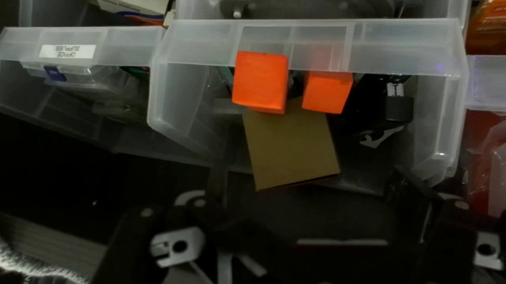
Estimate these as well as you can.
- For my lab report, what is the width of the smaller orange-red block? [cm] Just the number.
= 3.7
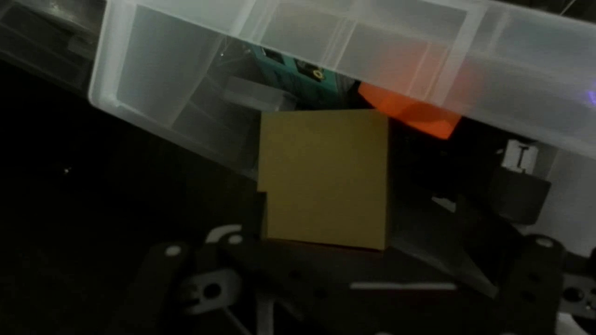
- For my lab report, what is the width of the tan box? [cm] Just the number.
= 9.7
